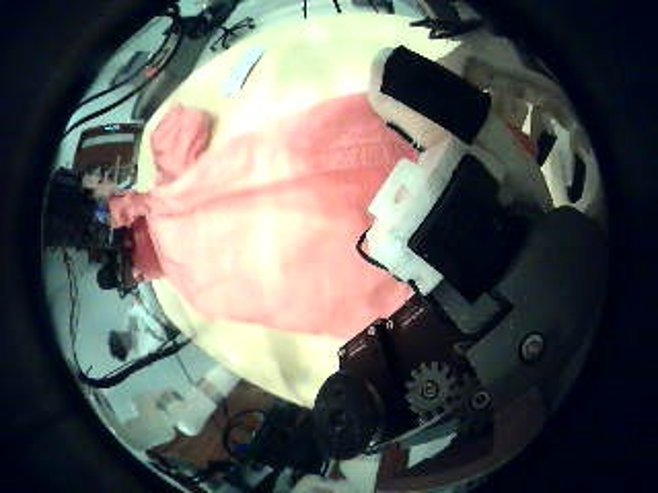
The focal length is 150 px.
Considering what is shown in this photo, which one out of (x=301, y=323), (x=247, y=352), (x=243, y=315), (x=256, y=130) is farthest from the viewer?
(x=247, y=352)

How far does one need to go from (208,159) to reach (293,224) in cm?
16.3

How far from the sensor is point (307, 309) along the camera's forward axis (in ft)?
0.572

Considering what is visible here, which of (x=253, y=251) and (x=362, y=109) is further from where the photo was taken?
(x=253, y=251)

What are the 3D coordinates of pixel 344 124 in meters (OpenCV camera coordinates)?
(0.018, -0.106, 0.117)

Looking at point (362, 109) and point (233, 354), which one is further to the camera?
point (233, 354)

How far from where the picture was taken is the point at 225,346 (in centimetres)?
28.0

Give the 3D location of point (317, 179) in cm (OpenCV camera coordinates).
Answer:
(-0.6, -5.7, 13.6)

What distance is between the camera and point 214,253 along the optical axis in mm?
201

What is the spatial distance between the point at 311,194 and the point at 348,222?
0.142 feet

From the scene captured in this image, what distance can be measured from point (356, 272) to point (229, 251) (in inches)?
6.56

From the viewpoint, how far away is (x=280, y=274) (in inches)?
6.80

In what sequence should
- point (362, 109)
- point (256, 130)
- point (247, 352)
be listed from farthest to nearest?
point (247, 352), point (256, 130), point (362, 109)

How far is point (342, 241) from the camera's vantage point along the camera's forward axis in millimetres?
143

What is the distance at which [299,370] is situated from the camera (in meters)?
0.217

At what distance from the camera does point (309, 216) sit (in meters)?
0.146

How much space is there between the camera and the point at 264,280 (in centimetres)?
18.2

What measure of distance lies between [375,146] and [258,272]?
0.605 ft

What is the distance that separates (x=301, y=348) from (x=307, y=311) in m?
0.077

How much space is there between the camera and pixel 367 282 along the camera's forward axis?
145mm

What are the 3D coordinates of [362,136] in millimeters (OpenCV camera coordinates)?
(33, -91, 116)

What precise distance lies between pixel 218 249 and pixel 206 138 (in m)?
0.161

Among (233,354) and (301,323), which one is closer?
(301,323)
